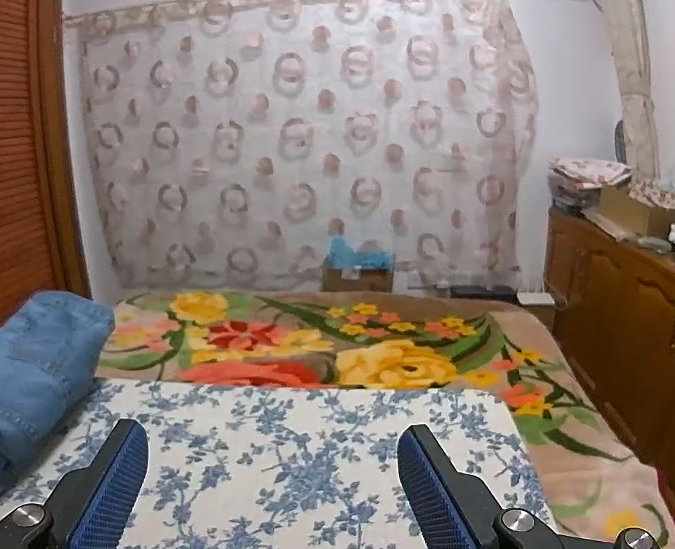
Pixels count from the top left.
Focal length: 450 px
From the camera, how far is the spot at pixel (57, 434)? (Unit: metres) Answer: 0.407 metres
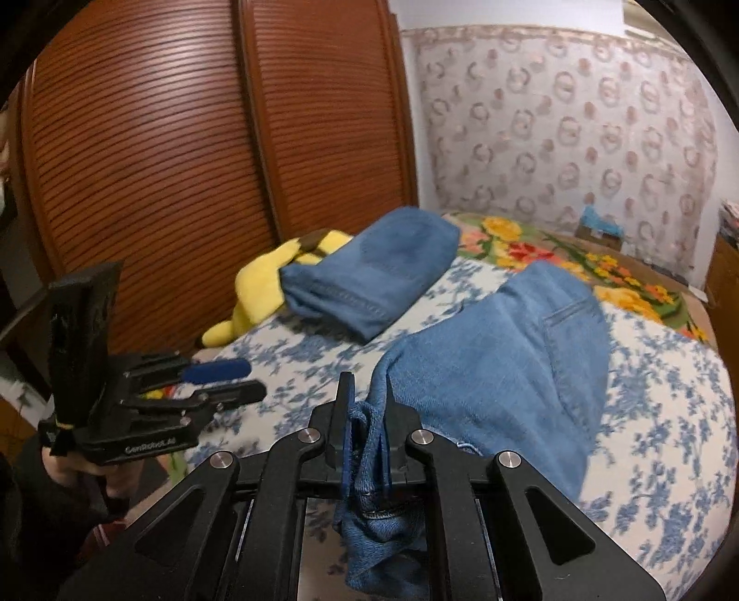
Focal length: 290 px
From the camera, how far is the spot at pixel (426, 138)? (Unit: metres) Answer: 1.876 metres
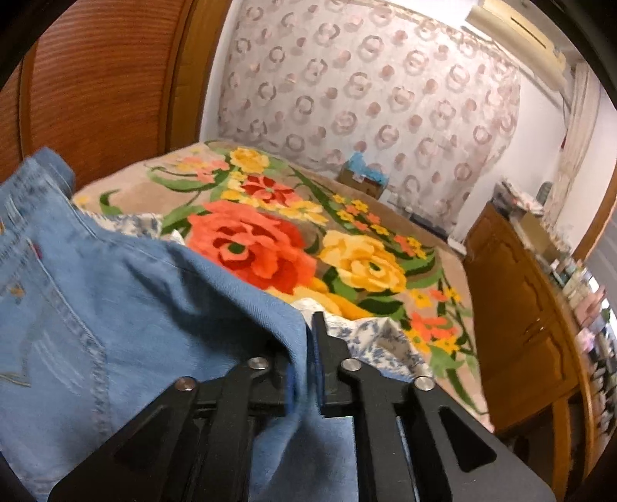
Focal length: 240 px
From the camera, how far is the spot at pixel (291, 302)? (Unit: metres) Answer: 0.529 metres
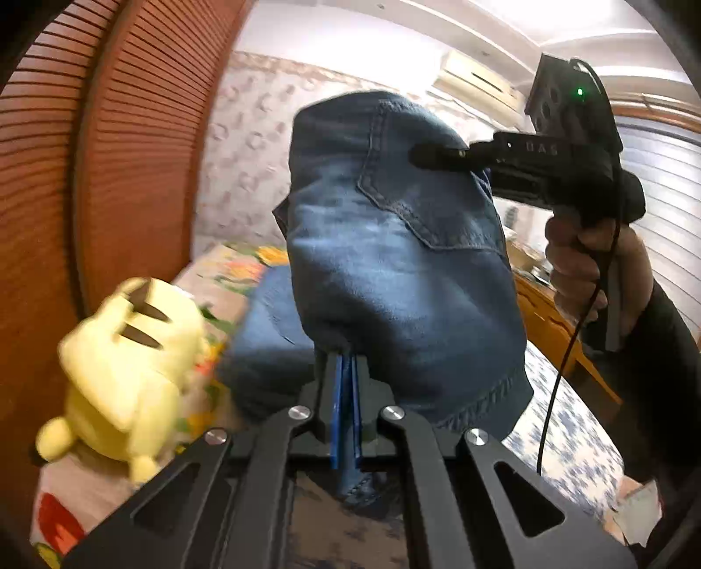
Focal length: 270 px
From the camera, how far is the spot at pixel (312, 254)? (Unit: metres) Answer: 0.138 metres
